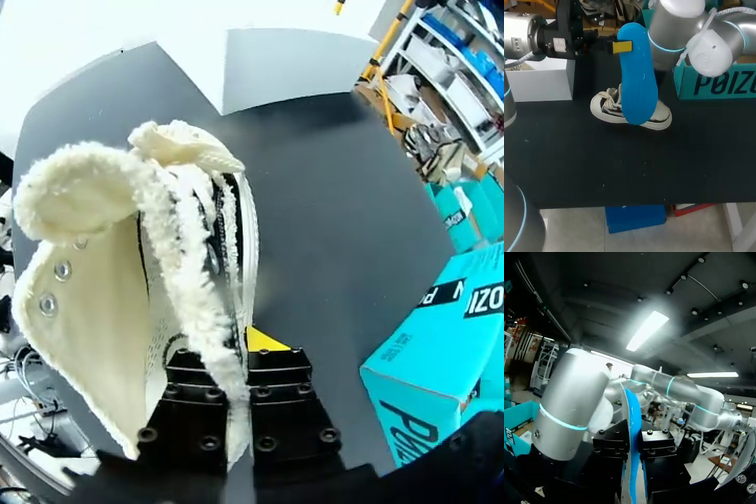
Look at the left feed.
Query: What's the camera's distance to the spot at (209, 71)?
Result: 21.8 centimetres.
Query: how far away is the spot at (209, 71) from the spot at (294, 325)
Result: 33.6 centimetres.
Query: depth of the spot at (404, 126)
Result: 126.4 centimetres.
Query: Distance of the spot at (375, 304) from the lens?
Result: 24.4 centimetres.
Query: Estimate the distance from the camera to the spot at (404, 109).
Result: 133.7 centimetres.
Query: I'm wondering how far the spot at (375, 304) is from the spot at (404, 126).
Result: 185.2 centimetres.
